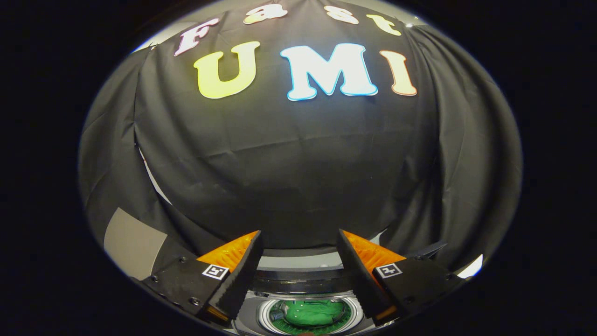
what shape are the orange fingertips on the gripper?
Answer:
they're wedge-shaped, like pointed triangles.
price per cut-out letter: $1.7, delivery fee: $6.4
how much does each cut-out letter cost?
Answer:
$1.7 per letter
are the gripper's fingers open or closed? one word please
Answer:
open
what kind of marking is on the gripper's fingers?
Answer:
small black and white square tags
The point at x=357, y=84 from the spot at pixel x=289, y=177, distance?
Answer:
~55.1 cm
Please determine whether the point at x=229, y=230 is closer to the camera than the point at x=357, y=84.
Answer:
Nope
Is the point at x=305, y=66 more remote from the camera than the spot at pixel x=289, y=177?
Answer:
Nope
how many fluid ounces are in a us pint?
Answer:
16 fluid ounces
